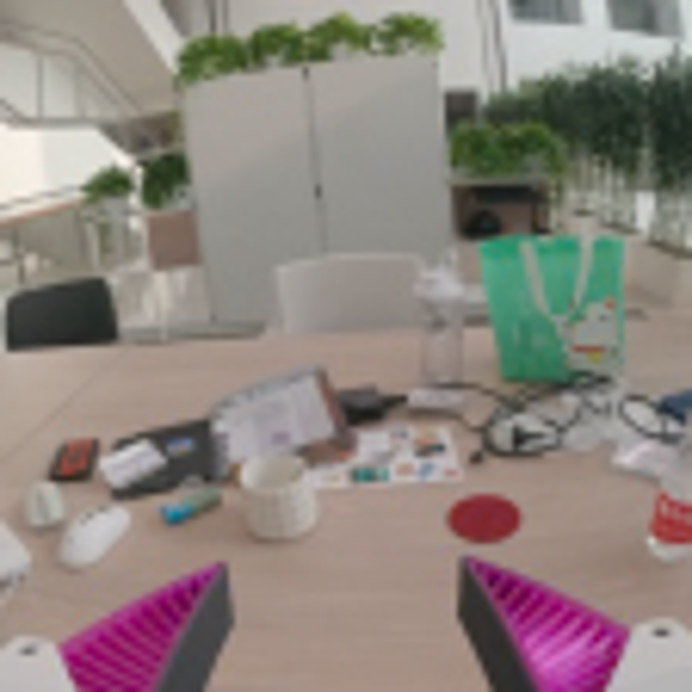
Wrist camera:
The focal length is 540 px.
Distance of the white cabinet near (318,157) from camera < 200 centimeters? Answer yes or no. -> no
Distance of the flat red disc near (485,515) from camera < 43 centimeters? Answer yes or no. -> no
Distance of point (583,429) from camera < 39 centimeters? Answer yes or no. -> no
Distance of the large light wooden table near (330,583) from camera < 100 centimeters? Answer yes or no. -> yes
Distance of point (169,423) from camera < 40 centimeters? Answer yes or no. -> no
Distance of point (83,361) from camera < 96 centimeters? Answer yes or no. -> no
